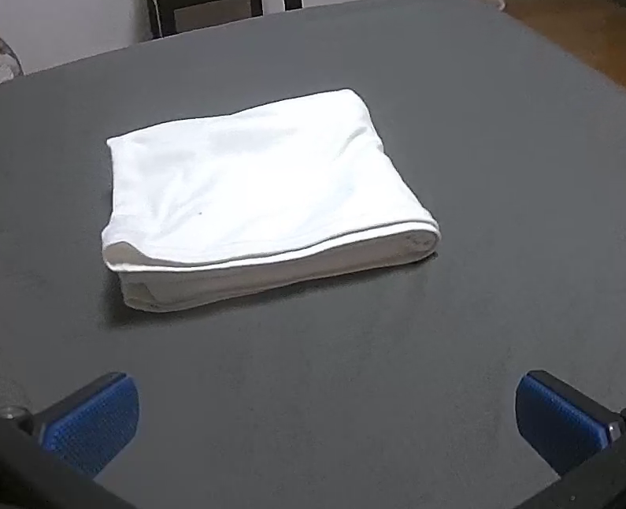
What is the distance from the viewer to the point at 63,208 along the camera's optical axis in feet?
1.420

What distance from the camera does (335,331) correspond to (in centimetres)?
32.5

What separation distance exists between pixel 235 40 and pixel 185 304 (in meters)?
0.443

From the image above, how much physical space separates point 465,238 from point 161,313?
199 mm

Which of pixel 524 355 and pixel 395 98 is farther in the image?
pixel 395 98

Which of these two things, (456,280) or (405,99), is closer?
(456,280)

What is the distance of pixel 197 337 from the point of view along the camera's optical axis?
327mm

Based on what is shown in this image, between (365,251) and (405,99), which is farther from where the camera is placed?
(405,99)

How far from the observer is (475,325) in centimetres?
32.1

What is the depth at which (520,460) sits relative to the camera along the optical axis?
0.253 metres

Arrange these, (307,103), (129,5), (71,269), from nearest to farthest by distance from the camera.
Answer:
(71,269)
(307,103)
(129,5)

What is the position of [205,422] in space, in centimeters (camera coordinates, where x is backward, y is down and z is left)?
(-28.3, 8.4, 5.4)

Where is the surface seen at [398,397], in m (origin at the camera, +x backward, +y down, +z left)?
(-0.289, 0.072, -0.043)

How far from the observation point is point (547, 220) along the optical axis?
0.386 m

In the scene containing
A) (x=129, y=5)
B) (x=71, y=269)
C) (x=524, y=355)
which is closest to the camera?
(x=524, y=355)

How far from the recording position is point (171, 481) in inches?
10.12

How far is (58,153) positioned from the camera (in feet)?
1.644

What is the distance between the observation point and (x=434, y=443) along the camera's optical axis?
0.266 metres

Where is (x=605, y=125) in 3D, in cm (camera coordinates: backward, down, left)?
(-48.5, -11.8, -26.9)

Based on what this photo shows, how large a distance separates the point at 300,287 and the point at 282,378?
6.9 centimetres

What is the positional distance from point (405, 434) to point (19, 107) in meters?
0.554

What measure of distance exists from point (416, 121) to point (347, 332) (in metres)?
0.248

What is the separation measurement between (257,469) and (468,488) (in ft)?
0.320
